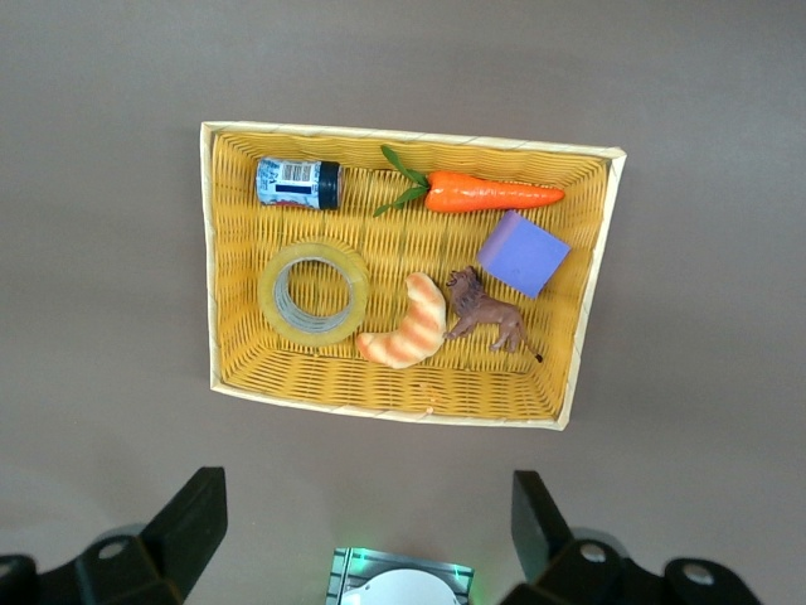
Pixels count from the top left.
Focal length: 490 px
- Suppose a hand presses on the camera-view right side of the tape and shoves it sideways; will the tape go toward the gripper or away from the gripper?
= away from the gripper
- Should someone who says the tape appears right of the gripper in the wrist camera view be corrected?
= yes
